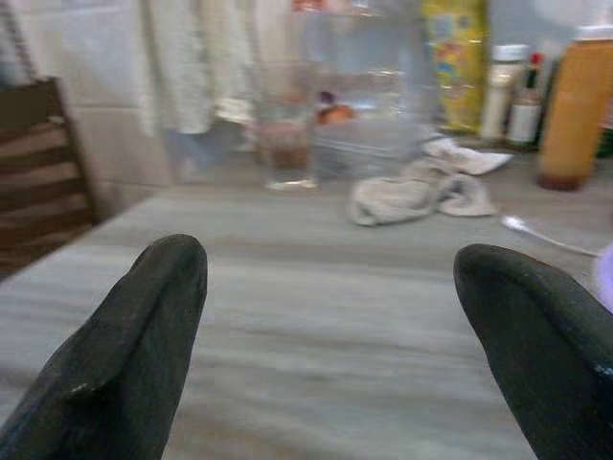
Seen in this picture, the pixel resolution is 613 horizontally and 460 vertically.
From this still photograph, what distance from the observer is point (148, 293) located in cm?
6.9

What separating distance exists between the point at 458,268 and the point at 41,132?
977mm

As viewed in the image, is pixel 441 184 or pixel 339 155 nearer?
pixel 441 184

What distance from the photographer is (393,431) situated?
189 millimetres

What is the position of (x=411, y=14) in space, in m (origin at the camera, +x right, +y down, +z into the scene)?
(0.149, -0.326, 0.579)

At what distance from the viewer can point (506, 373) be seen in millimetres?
81

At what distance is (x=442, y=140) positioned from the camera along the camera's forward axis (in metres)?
0.560

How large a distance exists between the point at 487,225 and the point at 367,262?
0.129 metres

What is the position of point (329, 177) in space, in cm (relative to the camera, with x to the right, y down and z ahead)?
(2.2, -6.7, 49.1)

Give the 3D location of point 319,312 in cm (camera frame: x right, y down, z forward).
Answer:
(0.5, 5.7, 27.0)

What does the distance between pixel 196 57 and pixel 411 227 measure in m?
0.591

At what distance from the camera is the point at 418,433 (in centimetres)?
18.7

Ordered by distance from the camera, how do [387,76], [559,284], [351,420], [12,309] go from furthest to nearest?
[387,76] > [12,309] > [351,420] > [559,284]

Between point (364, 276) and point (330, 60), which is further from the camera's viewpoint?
point (330, 60)

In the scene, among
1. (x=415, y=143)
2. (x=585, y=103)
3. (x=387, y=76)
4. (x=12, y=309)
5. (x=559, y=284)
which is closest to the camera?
(x=559, y=284)

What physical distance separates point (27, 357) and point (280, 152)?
0.304 m

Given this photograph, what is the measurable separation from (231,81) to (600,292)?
0.707 metres

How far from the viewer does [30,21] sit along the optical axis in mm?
927

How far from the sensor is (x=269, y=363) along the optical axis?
232 millimetres

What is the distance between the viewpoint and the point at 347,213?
40.5cm

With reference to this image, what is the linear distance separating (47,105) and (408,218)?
830mm

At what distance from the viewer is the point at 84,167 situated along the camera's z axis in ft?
2.860

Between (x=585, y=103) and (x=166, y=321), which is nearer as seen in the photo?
(x=166, y=321)
